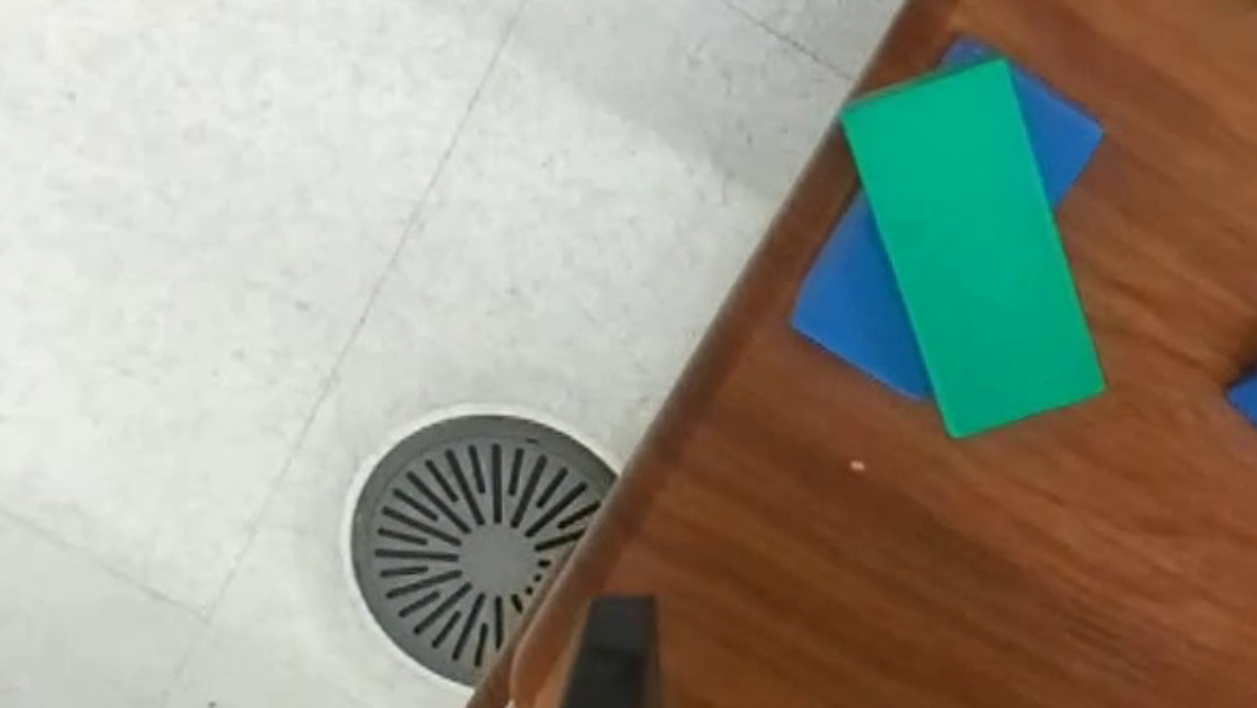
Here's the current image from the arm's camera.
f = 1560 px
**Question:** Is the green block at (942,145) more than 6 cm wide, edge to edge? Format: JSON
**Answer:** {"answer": false}

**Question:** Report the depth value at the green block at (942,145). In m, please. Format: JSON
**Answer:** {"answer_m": 0.250}

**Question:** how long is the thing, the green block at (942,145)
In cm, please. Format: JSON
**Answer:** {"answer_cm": 5.9}

